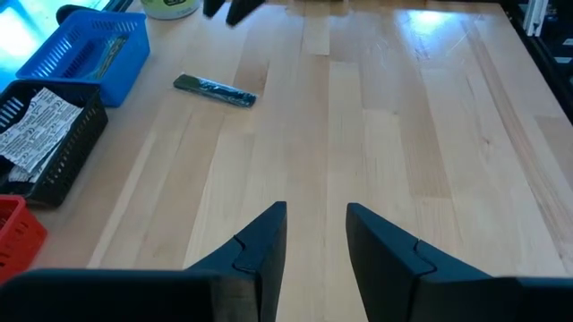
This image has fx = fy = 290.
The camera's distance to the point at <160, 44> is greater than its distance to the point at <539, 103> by 7 centimeters.
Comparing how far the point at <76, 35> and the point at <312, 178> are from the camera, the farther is the point at <76, 35>.
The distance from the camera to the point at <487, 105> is 41 centimeters.
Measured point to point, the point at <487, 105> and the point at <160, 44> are 52 centimeters apart.
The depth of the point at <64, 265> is 28 centimeters.
